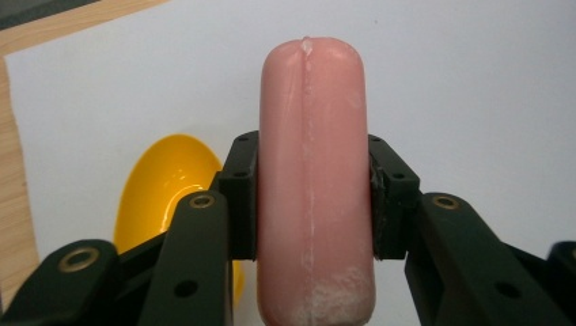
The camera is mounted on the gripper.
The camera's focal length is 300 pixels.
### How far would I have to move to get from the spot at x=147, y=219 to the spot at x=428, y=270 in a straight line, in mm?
177 mm

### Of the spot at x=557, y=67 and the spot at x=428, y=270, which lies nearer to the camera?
the spot at x=428, y=270

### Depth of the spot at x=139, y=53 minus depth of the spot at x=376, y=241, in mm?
210 mm

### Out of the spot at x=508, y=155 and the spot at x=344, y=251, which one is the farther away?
the spot at x=508, y=155

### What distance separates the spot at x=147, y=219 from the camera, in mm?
193 mm

